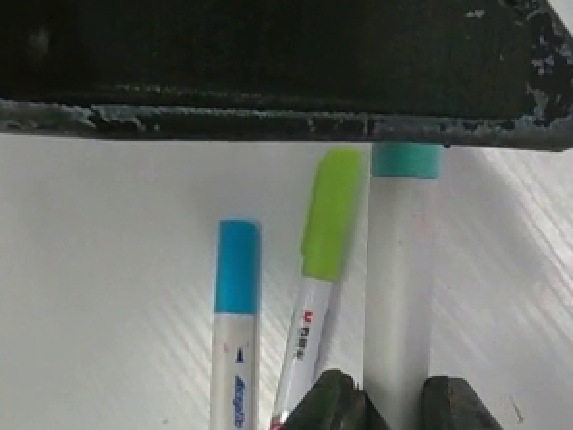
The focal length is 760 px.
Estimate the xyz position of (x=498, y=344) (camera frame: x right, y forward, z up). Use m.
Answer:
(0.065, 0.224, -0.039)

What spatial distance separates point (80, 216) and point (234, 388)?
8.3 cm

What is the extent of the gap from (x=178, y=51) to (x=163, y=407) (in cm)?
17.9

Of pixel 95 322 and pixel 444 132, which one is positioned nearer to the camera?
pixel 444 132

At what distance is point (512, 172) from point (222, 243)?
0.10m

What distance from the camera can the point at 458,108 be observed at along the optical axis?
10.6 centimetres

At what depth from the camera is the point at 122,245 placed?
10.58 inches

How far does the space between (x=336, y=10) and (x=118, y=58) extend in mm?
28

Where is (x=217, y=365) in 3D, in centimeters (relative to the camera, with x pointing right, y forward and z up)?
(-2.2, 24.4, -4.8)

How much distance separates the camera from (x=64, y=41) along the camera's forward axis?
0.310 ft

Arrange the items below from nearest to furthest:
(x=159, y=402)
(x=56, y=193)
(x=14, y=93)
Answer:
(x=14, y=93) < (x=159, y=402) < (x=56, y=193)

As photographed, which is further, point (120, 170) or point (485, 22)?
point (120, 170)

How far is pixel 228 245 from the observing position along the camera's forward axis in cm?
24.8

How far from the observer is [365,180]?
24.6 cm

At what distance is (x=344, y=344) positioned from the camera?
23.9cm

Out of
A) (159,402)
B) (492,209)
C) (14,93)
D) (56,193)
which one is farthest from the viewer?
(56,193)

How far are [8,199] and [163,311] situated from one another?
0.07m

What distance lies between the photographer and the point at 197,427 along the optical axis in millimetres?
249

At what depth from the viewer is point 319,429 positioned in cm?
10.7

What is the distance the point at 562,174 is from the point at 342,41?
147 mm

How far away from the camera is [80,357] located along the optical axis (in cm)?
26.6

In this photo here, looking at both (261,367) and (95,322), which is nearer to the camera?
(261,367)

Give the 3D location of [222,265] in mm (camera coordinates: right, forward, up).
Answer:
(-20, 248, -16)
